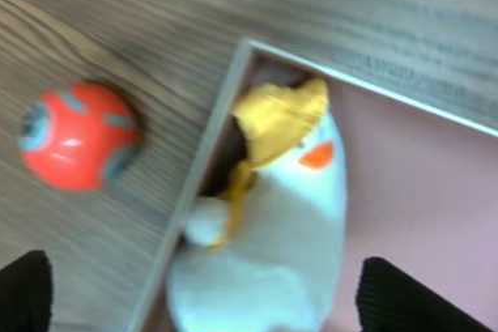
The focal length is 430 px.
After turning this image a quarter turn clockwise, is the red ball above or below the plush duck? -> above
If a cloth were dragged sideways across the view toward the left, which would be the final one it met, the red ball or the plush duck? -> the red ball
If you pan a magnifier downward starting at the photo's top edge, which of the plush duck or the red ball does it pass over first? -> the red ball
When a scanner sweeps this picture from top to bottom, does it reach the plush duck later than the red ball? -> yes
